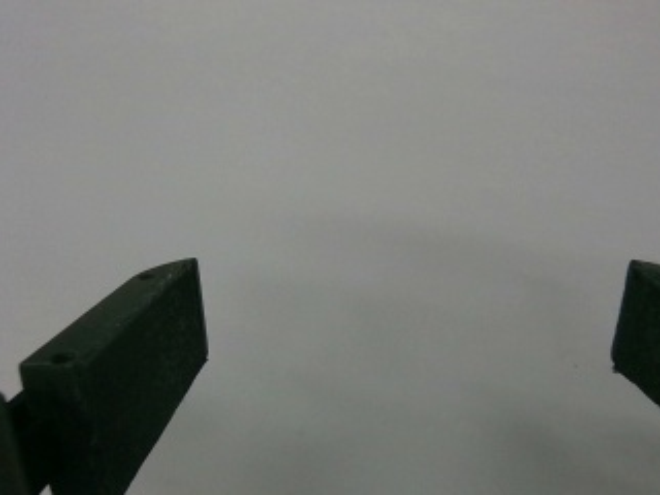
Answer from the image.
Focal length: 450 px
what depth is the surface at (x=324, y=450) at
11.2 cm from the camera.

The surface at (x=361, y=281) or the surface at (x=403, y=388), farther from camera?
The surface at (x=361, y=281) is more distant.

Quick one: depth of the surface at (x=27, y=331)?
Around 14.1 cm.

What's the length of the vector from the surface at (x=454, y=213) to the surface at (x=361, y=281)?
It comes to 4.7 cm.

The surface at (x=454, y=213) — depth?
About 16.4 cm from the camera.

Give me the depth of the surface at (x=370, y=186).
Roughly 17.6 cm.

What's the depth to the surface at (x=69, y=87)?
Estimated at 23.7 cm.

